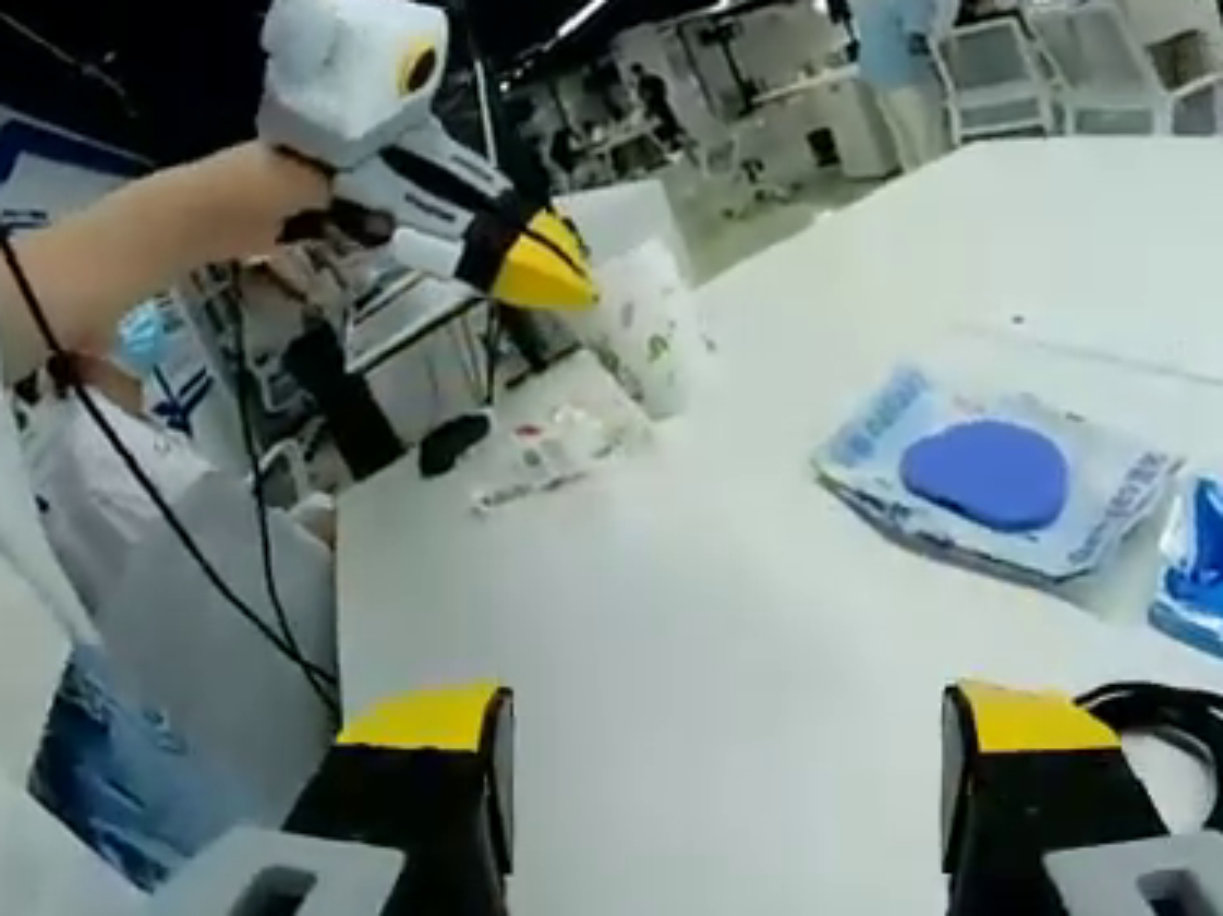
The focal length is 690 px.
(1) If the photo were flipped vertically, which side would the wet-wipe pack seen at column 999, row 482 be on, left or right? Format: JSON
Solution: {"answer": "right"}
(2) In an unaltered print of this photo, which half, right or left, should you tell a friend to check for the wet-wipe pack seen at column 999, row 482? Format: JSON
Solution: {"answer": "right"}
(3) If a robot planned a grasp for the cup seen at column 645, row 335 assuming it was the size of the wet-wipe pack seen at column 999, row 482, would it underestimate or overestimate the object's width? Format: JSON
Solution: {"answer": "overestimate"}
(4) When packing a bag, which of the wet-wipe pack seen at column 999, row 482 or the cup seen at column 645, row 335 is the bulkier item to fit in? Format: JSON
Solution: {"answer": "the wet-wipe pack"}
